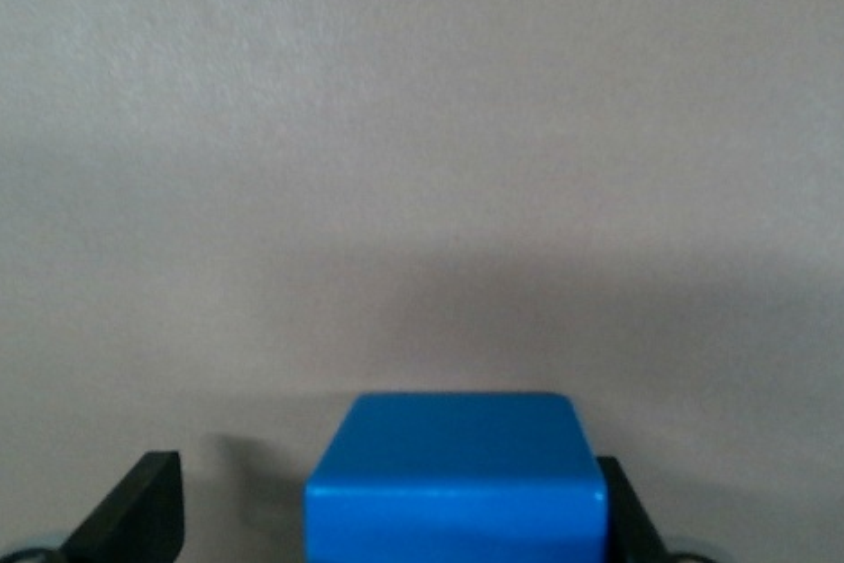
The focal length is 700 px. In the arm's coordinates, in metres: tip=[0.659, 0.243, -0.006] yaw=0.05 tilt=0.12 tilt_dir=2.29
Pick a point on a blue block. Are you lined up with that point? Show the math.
Blue block: at (458, 518)
Where the gripper would land: (389, 475)
Error right in the image ≈ 0.019 m
Error up in the image ≈ 0.012 m (as if seen from straight overhead; perspective puts the point's pixel below the landing spot)
Image right, in the arm's axes = (cos(yaw), sin(yaw)) = (cos(0.05), sin(0.05)) = (0.999, 0.050)
Image up, in the arm's axes = (-sin(yaw), cos(yaw)) = (-0.050, 0.999)
Move = error right * image right + error up * image up = 0.019 * (0.999, 0.050) + 0.012 * (-0.050, 0.999) = (0.018, 0.013) m
New position = tip + move = (0.659, 0.243) + (0.018, 0.013) = (0.677, 0.256) m
Distance to move = sqrt(0.018^2 + 0.013^2) = 0.022 m
Lined up (within 0.02 m)? 0.022 >= 0.02, so no
